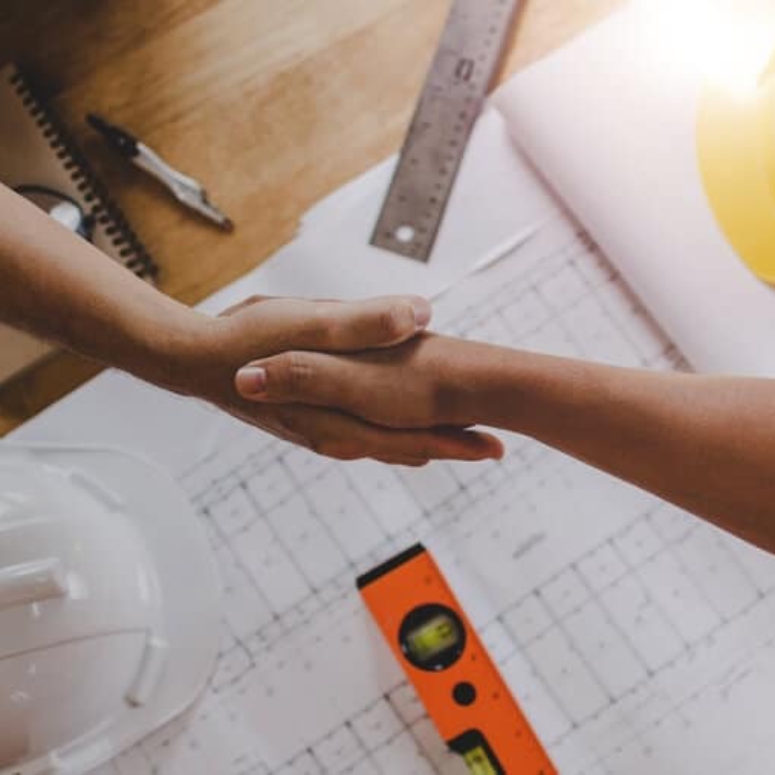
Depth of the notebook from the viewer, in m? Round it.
0.94 m.
